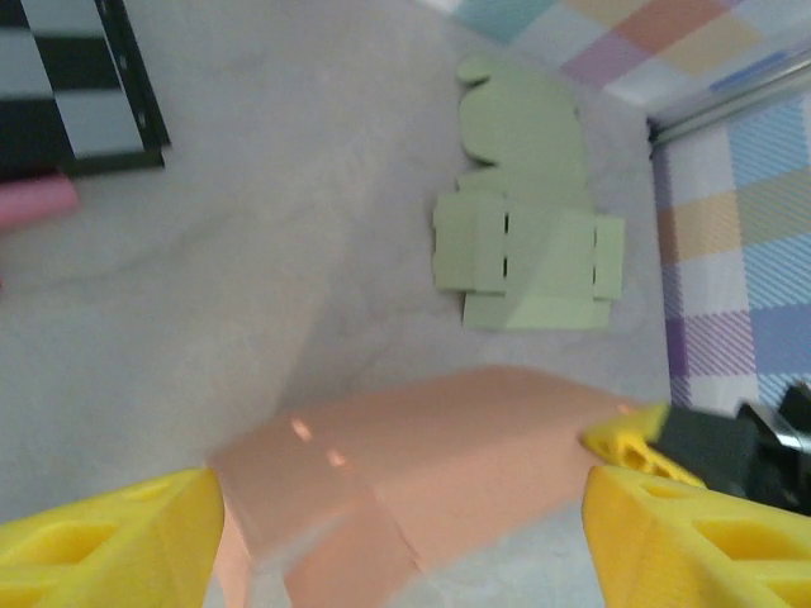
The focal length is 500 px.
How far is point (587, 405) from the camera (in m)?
0.27
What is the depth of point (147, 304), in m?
0.35
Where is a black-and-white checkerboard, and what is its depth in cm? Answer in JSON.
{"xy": [80, 113], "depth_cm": 31.4}
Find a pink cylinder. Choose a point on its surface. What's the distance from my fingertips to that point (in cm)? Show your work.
Where the fingertips would meet: pixel (402, 493), depth ≈ 9.3 cm
Pink cylinder: pixel (29, 202), depth ≈ 30.8 cm
Forward = object depth - fingertip depth = 30.8 - 9.3 = 21.5 cm
Right of the fingertips ≈ -23.2 cm
Down from the fingertips ≈ -10.0 cm
Straight-line distance = √(forward² + right² + down²) = √(21.5² + (-23.2)² + (-10.0)²) = 33.2 cm
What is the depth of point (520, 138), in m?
0.55
